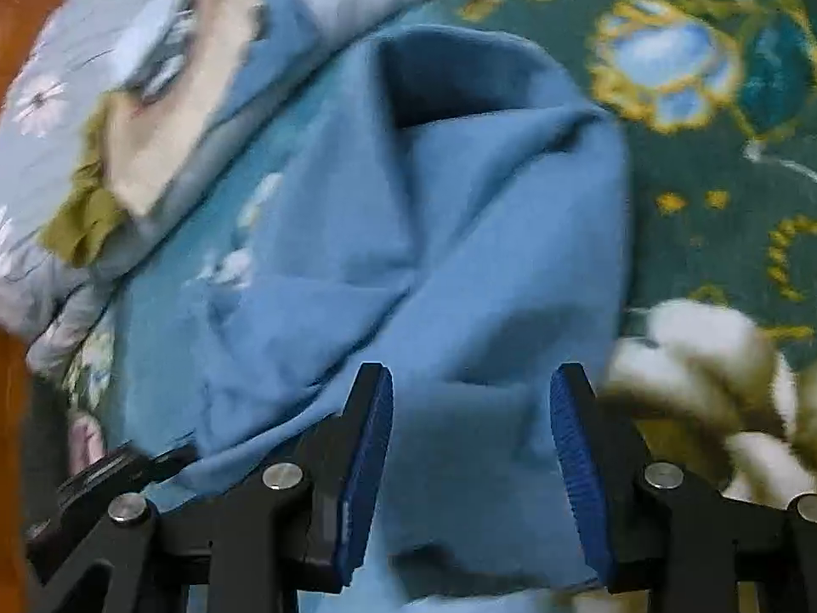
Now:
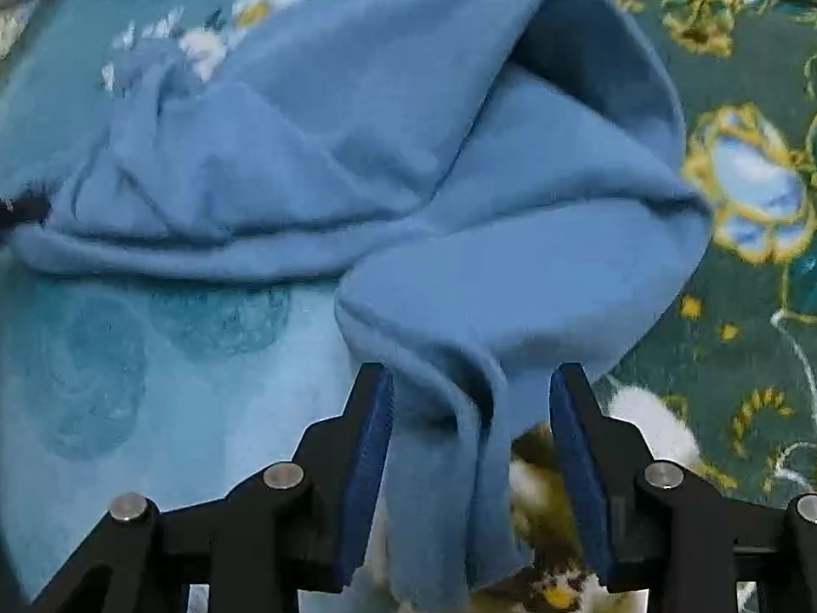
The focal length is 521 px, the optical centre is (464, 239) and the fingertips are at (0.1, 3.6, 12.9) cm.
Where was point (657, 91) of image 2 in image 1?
[514, 56]
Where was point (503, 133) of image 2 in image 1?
[437, 179]
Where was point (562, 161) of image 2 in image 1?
[476, 170]
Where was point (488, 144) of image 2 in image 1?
[434, 196]
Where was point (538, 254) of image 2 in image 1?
[499, 253]
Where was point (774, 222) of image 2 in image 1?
[699, 75]
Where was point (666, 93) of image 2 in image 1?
[522, 52]
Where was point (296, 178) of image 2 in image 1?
[331, 314]
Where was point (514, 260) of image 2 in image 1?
[485, 269]
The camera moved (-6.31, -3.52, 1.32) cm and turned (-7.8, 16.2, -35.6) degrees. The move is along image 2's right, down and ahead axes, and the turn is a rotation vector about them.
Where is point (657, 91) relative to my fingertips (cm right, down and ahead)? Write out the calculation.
In image 1: (514, 56)
Lens distortion: large, but it has little effect on this depth
With the camera's turn undone = (514, 56) rotated by (7.8, -16.2, 35.6) degrees = (497, 2)
Parallax in x = 497 − 657 = -160 px
Pixels from centre = 497 − 464 = 33 px
Depth = (focal length × move right − pixels from centre × move ahead) ÷ parallax = (521 × (-6.31) − 33 × 1.32) ÷ (-160) = (-3287.51 − 43.56) ÷ (-160) = -3331.07 ÷ (-160) = 20.8 cm
Right of the camera ≈ 8.4 cm
Down from the camera ≈ -6.4 cm
Offset = (right, down, depth) − fingertips = (8.4, -6.4, 20.8) − (0.1, 3.6, 12.9) = (8.3, -10.0, 7.9) cm
Between the fingers? no
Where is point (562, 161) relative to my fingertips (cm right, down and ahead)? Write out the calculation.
In image 1: (476, 170)
Lens distortion: small
With the camera's turn undone = (476, 170) rotated by (7.8, -16.2, 35.6) degrees = (396, 73)
Parallax in x = 396 − 562 = -166 px
Pixels from centre = 396 − 464 = -68 px
Depth = (focal length × move right − pixels from centre × move ahead) ÷ parallax = (521 × (-6.31) − (-68) × 1.32) ÷ (-166) = (-3287.51 − (-89.76)) ÷ (-166) = -3197.75 ÷ (-166) = 19.3 cm
Right of the camera = (x − centre x) × depth ÷ focal length = (562 − 464) × 19.3 ÷ 521 = 3.6 cm
Down from the camera = (y − centre y) × depth ÷ focal length = (161 − 239) × 19.3 ÷ 521 = -2.9 cm
Offset = (right, down, depth) − fingertips = (3.6, -2.9, 19.3) − (0.1, 3.6, 12.9) = (3.5, -6.5, 6.4) cm
Between the fingers? no
